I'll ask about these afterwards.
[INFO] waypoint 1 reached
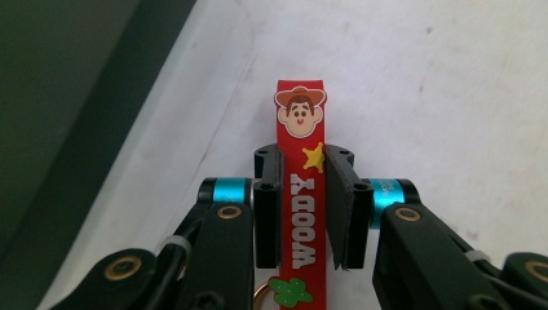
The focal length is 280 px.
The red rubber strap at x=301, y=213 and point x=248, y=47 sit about 0.076 m from each other.
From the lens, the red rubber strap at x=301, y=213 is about 0.086 m away.
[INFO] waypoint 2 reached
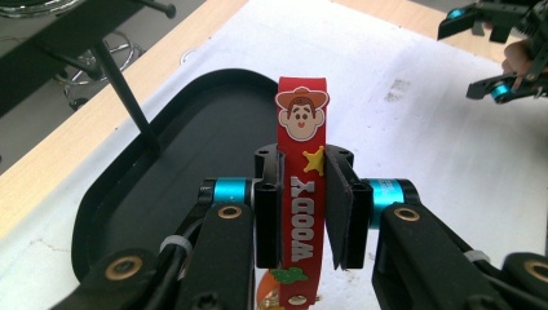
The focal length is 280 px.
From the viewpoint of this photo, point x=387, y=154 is 0.353 m away.
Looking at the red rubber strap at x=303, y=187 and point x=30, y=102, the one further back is point x=30, y=102.
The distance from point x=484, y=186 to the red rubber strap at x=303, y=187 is 0.349 m.
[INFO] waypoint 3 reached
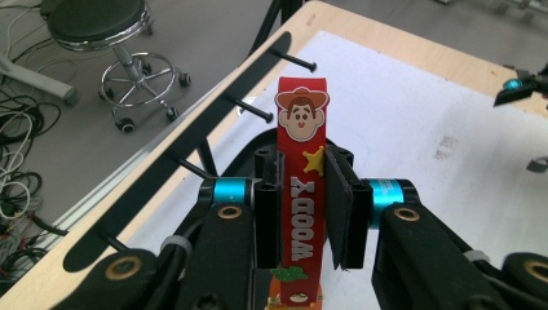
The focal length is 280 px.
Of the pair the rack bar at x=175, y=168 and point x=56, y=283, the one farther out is point x=56, y=283.
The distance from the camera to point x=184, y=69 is 1.407 m.
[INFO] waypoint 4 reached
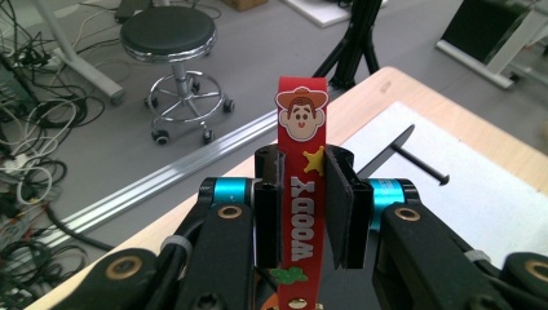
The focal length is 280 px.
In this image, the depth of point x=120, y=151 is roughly 1.151 m.
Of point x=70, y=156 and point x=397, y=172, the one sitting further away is point x=70, y=156.
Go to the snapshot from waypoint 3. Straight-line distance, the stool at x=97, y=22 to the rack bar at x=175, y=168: 0.921 m.
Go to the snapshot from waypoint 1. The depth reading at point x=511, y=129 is 0.114 m.
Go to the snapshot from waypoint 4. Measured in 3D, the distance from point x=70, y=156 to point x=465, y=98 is 1.971 m.
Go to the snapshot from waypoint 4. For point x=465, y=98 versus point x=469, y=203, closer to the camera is point x=469, y=203.
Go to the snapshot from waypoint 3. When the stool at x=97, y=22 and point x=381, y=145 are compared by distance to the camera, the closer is point x=381, y=145.
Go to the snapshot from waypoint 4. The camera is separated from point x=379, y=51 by 1.776 m.
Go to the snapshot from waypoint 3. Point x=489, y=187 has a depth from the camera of 0.385 m.
